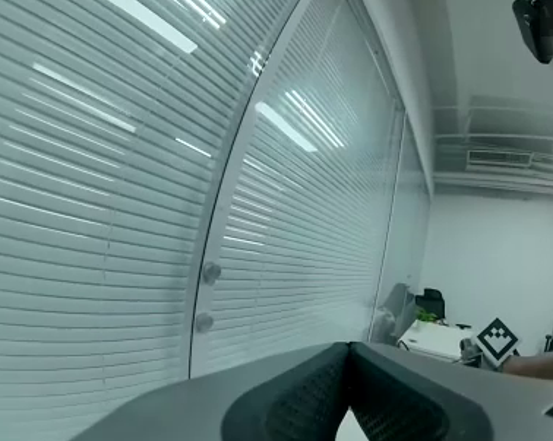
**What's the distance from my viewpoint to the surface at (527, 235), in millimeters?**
It's 2082 mm away.

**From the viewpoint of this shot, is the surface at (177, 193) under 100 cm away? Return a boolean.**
true

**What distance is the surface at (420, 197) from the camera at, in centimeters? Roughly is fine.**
Around 232 cm.

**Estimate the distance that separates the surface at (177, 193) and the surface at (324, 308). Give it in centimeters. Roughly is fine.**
Roughly 67 cm in a straight line.

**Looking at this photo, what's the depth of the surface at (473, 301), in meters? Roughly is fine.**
That's 2.45 m.

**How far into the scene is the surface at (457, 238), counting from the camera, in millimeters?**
Close to 2829 mm.

